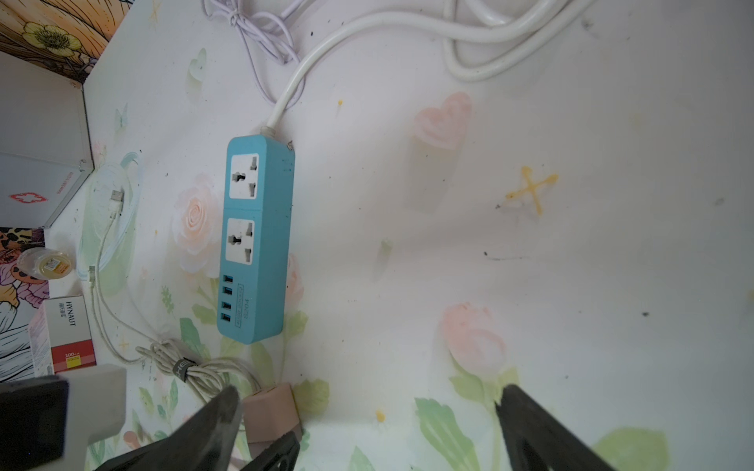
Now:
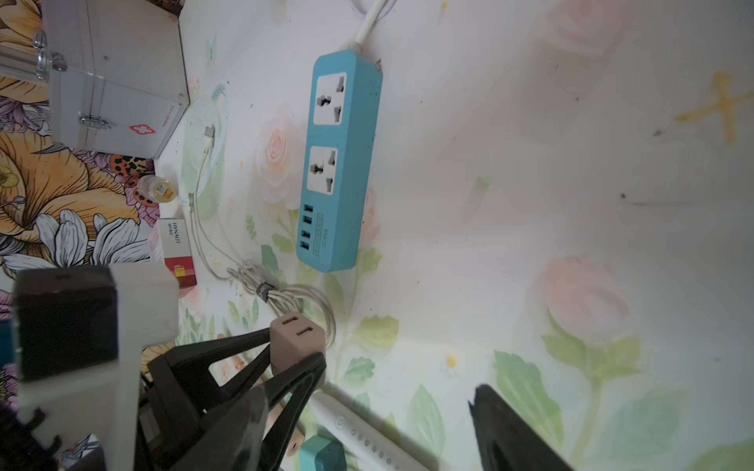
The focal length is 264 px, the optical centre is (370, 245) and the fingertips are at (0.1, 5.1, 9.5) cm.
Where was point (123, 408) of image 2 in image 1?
out of view
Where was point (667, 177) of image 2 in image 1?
[509, 239]
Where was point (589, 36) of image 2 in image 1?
[444, 135]
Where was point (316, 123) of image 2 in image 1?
[232, 197]
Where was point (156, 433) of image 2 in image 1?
out of view
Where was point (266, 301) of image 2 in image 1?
[185, 380]
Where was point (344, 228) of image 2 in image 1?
[266, 296]
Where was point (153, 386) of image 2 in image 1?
out of view
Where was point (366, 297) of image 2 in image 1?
[295, 362]
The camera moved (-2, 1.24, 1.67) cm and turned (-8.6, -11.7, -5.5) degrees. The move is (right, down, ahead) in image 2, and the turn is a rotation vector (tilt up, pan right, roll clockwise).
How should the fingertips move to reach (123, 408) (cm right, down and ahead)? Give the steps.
In image 1: out of view, so can't triangulate
Estimated depth ≈ 11.4 cm
Right of the camera ≈ -10.7 cm
Down from the camera ≈ 6.5 cm
From the fingertips = (right, down, depth) - fingertips = (-10.7, 6.5, 11.4) - (0.1, 5.1, 9.5) = (-10.8, 1.4, 1.9) cm
Between the fingers? no
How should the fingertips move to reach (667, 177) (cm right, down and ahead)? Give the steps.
In image 1: (509, 239)
Lens distortion: small
With the camera's turn undone = (509, 239) rotated by (8.6, 11.7, 5.5) degrees = (592, 213)
Shift in x = 592 - 667 = -75 px
Pixels from centre = 592 - 370 = 222 px
Depth = (focal length · move right - pixels from centre · move ahead) / shift = (264 · (-2) - 222 · 1.67) / (-75) = (-528 - 370.74) / (-75) = -898.74 / (-75) = 12.0 cm
Right of the camera ≈ 13.5 cm
Down from the camera ≈ -2.9 cm
From the fingertips = (right, down, depth) - fingertips = (13.5, -2.9, 12.0) - (0.1, 5.1, 9.5) = (13.4, -8.0, 2.5) cm
Between the fingers? no
